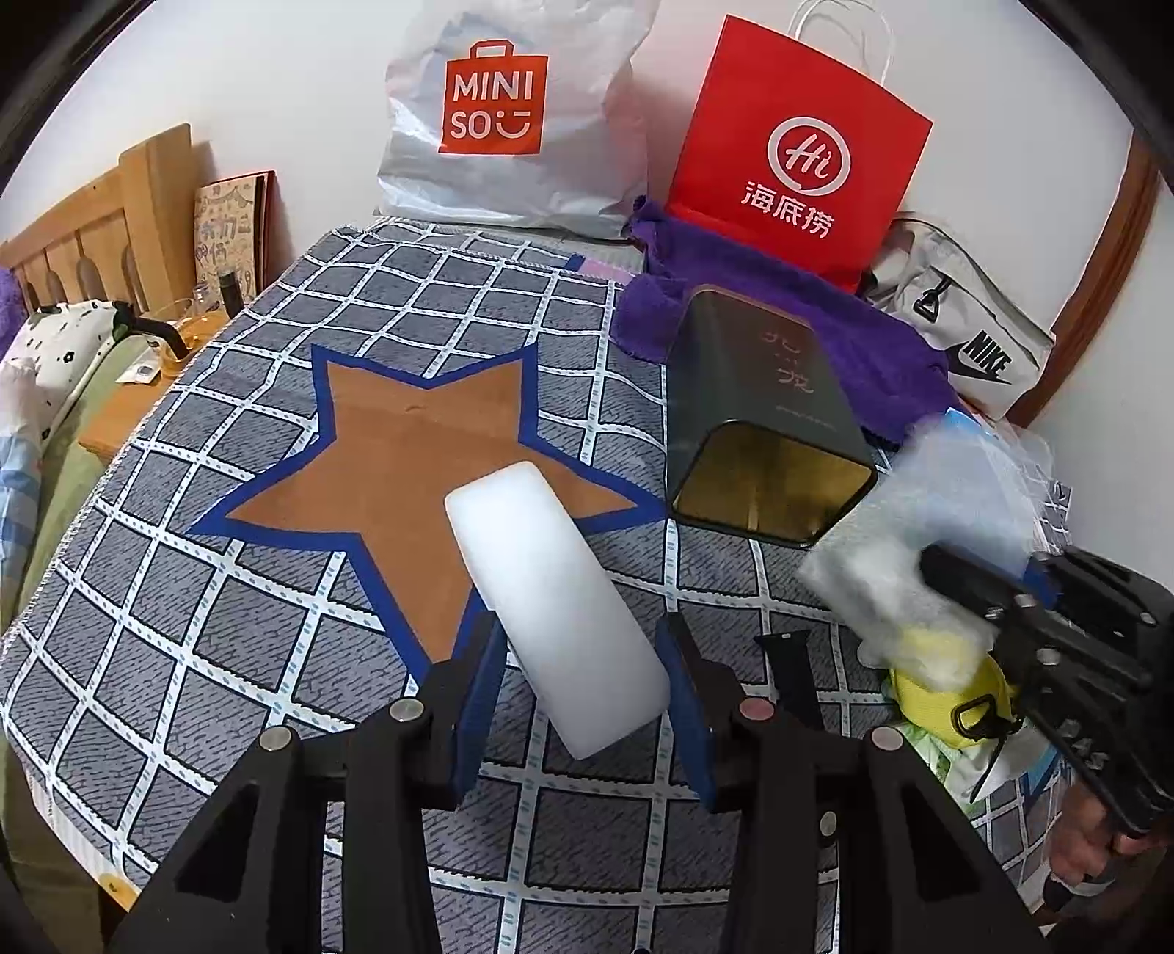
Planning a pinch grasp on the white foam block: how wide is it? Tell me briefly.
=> I'd say 1.2 inches.
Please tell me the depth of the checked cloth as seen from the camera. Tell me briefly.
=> 4.7 inches, roughly.
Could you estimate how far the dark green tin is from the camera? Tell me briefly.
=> I'd estimate 6.1 inches.
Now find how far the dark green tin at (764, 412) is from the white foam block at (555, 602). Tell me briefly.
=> Looks like 4.2 inches.
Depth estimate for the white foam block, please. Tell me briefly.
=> It's 4.2 inches away.
